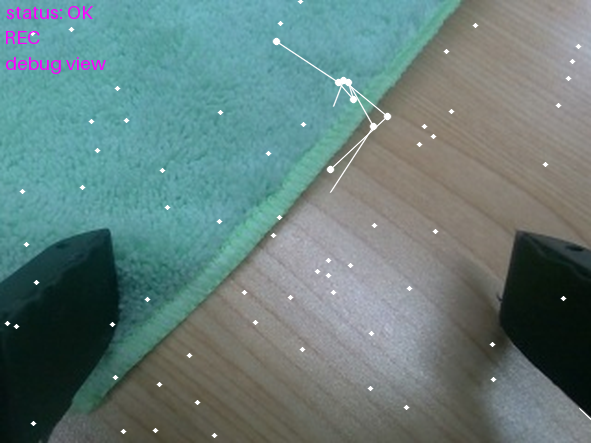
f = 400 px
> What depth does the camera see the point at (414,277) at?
The point at (414,277) sits about 4.1 inches away.
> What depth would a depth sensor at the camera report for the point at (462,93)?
5.0 inches from the camera.
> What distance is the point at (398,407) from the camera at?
3.7 inches.
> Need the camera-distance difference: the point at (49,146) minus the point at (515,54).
My estimate is -0.9 inches.
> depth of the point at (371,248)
4.2 inches from the camera.
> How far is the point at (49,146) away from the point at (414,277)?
It's about 4.2 inches.
